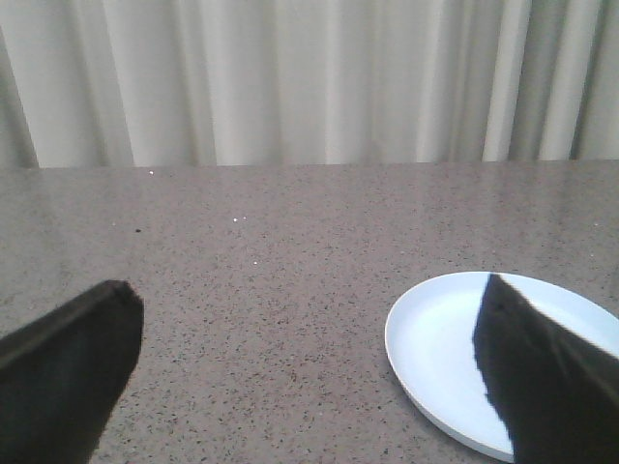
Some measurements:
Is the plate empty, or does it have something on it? The visible part of the plate is empty.
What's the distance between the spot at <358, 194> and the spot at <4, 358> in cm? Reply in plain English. The Euclidean distance from the spot at <358, 194> to the spot at <4, 358> measures 57.8 cm.
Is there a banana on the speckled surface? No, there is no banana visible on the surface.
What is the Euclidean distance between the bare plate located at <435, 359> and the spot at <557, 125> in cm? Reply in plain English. The bare plate located at <435, 359> and the spot at <557, 125> sit about 49.1 cm from each other.
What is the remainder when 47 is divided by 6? Five.
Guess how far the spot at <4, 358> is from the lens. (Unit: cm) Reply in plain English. The spot at <4, 358> sits 6.6 cm from the camera.
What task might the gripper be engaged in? Possibly approaching a plate; the exact task is unclear.
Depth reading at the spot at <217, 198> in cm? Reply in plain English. In camera coordinates, the spot at <217, 198> has a depth of 63.9 cm.
